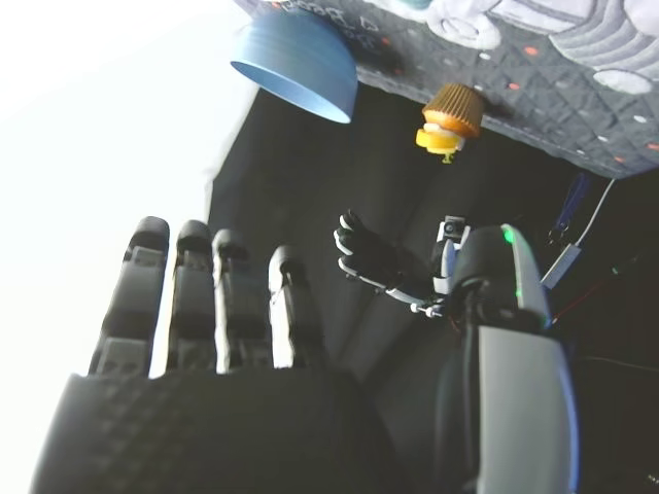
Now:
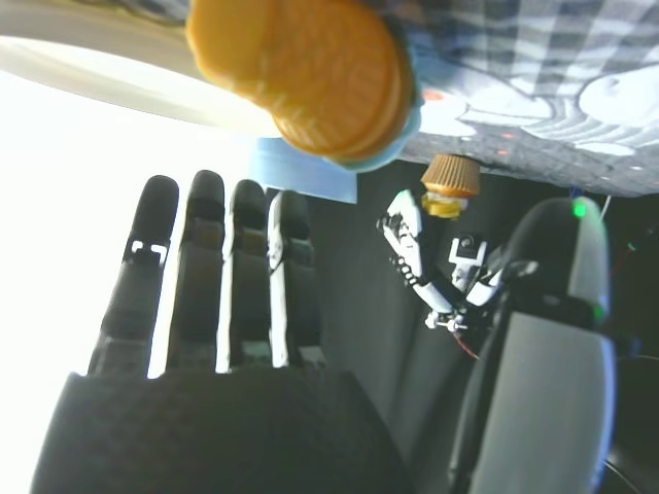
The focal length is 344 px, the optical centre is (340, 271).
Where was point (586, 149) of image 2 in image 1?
[602, 83]
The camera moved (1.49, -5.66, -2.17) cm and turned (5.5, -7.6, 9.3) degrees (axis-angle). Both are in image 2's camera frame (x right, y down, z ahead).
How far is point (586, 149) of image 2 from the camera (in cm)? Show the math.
Same point in image 1: (602, 83)
Lens distortion: too large to triangulate
Depth by eye: about 25.3 cm
